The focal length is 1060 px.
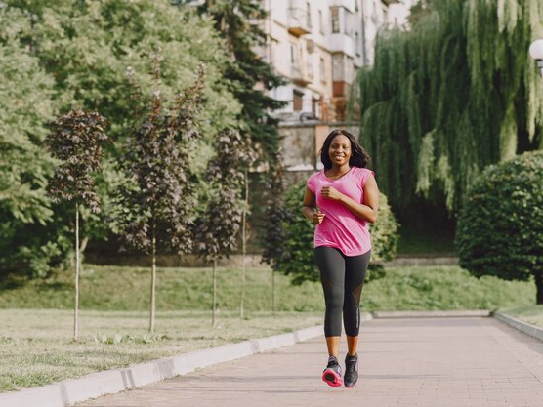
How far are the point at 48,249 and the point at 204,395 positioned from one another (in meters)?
29.9

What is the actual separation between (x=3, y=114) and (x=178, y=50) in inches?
334

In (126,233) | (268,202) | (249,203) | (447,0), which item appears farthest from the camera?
(249,203)

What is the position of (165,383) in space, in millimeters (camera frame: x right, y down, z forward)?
(-1000, 1696, 10023)

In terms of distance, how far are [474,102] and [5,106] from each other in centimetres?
1575

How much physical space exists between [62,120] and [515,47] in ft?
70.1

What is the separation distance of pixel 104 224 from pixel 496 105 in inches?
545

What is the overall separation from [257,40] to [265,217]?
609 inches

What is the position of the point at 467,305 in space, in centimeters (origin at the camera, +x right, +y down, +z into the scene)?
(673, 352, 3642)

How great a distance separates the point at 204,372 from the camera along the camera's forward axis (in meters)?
11.3

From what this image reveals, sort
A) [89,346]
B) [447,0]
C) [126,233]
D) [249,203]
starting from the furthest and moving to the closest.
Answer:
1. [249,203]
2. [447,0]
3. [126,233]
4. [89,346]

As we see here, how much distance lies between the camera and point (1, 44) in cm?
3151

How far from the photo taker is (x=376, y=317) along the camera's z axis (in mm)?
33164

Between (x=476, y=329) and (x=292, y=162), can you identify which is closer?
(x=476, y=329)

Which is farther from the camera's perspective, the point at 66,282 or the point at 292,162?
the point at 292,162

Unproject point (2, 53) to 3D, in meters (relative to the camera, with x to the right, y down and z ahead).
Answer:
(-7.66, -4.28, 30.29)

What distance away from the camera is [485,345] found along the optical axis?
16601mm

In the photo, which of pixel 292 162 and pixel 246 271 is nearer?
pixel 246 271

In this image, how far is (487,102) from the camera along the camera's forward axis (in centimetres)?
3570

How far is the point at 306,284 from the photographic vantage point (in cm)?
3784

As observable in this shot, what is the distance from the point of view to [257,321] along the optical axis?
2372 centimetres

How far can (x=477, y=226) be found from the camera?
32.0 metres

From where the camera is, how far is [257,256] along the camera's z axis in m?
45.0
